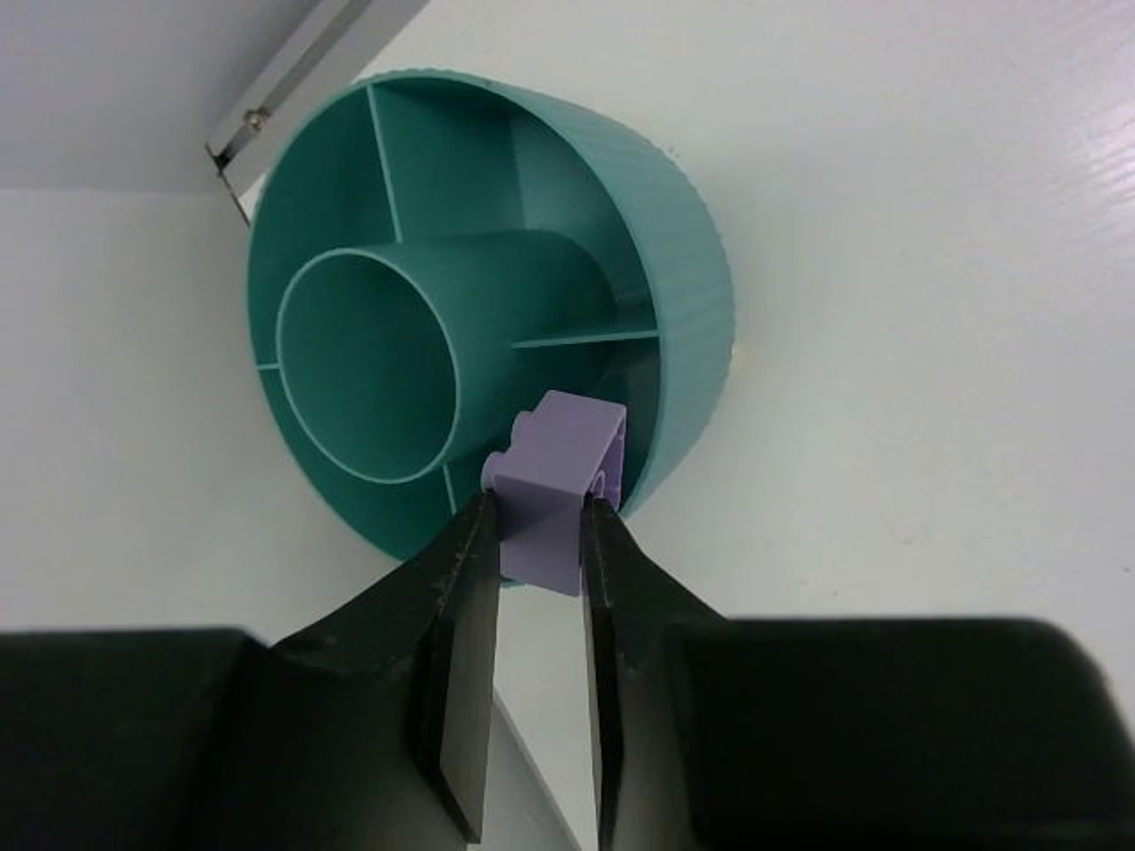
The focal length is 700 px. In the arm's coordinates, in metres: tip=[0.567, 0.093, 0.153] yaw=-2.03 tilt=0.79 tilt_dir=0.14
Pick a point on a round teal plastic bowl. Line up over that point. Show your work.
Round teal plastic bowl: pixel (474, 247)
Where the gripper would land: (542, 513)
Offset right in the image ≈ -0.050 m
Offset up in the image ≈ 0.056 m
Image right, in the arm's axes = (cos(yaw), sin(yaw)) = (cos(-2.03), sin(-2.03)) = (-0.443, -0.896)
Image up, in the arm's axes = (-sin(yaw), cos(yaw)) = (0.896, -0.443)
Move = offset right * image right + offset up * image up = -0.050 * (-0.443, -0.896) + 0.056 * (0.896, -0.443) = (0.072, 0.020) m
Target = tip + move = (0.567, 0.093) + (0.072, 0.020) = (0.639, 0.113) m
Distance to move = sqrt(0.072^2 + 0.020^2) = 0.075 m
Lined up before moving (within 0.02 m)? 0.075 >= 0.02, so no
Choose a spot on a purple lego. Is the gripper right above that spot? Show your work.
Purple lego: pixel (561, 460)
Where the gripper would land: (542, 513)
Offset right in the image ≈ 0.003 m
Offset up in the image ≈ 0.012 m
Image right, in the arm's axes = (cos(yaw), sin(yaw)) = (cos(-2.03), sin(-2.03)) = (-0.443, -0.896)
Image up, in the arm's axes = (-sin(yaw), cos(yaw)) = (0.896, -0.443)
Move = offset right * image right + offset up * image up = 0.003 * (-0.443, -0.896) + 0.012 * (0.896, -0.443) = (0.009, -0.008) m
Target = tip + move = (0.567, 0.093) + (0.009, -0.008) = (0.576, 0.085) m
Distance to move = sqrt(0.009^2 + (-0.008)^2) = 0.012 m
Lined up (within 0.02 m)? 0.012 < 0.02, so yes
